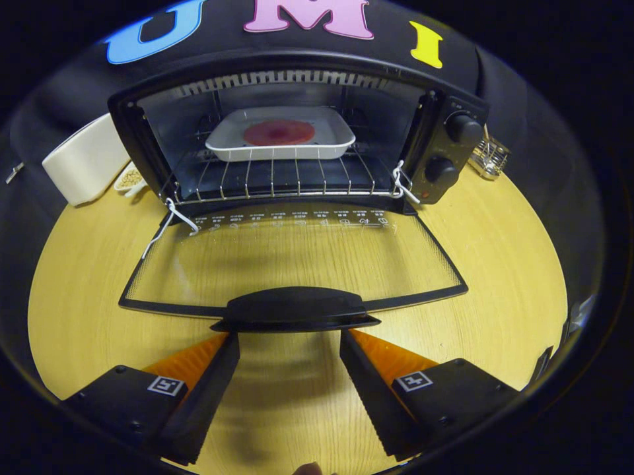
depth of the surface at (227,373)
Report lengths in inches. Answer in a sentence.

The camera sees the surface at (227,373) at a depth of 3.9 inches.

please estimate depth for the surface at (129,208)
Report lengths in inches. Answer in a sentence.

Relative to the camera, the surface at (129,208) sits at a depth of 9.2 inches.

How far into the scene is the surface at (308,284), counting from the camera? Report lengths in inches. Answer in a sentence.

Looking through the camera, the surface at (308,284) is about 7.6 inches away.

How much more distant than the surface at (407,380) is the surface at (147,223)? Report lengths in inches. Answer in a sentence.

Subtracting the depth of the surface at (407,380) from that of the surface at (147,223) gives 6.1 inches.

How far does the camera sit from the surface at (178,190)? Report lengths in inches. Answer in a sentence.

The distance between the camera and the surface at (178,190) comes out to 7.4 inches.

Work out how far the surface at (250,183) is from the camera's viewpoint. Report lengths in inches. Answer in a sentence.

In camera coordinates, the surface at (250,183) has a depth of 8.1 inches.

